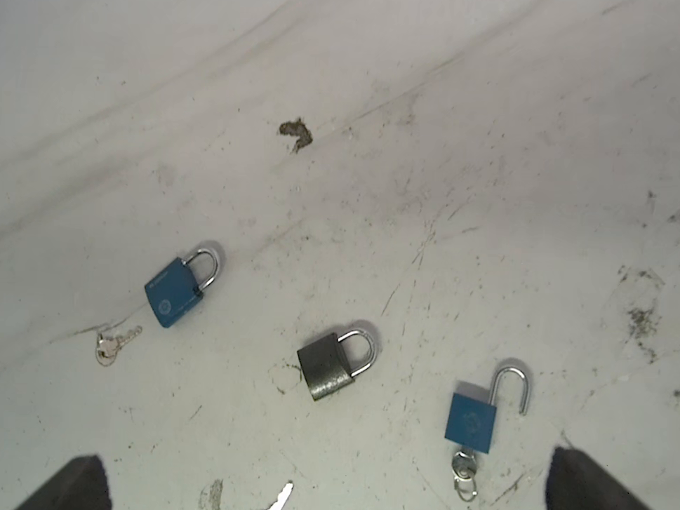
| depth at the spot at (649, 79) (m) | 0.295 |
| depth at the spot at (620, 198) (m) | 0.288 |
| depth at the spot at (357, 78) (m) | 0.357 |
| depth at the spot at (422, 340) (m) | 0.306 |
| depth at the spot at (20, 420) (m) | 0.388 |
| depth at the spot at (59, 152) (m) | 0.439 |
